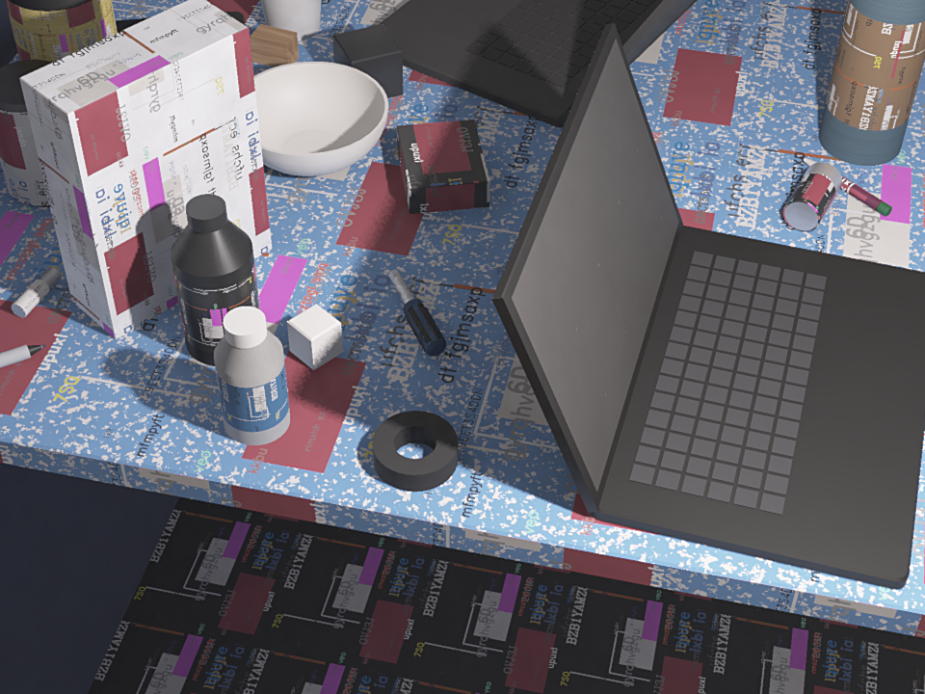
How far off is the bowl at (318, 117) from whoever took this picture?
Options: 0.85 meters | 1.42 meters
1.42 meters
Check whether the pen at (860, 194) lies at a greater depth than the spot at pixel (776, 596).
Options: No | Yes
Yes
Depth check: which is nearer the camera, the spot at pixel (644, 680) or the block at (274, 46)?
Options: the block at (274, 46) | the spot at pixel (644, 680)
the block at (274, 46)
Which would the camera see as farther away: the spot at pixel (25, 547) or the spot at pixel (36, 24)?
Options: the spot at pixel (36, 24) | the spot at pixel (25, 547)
the spot at pixel (25, 547)
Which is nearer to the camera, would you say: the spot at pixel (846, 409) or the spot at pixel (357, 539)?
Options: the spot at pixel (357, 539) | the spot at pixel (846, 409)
the spot at pixel (846, 409)
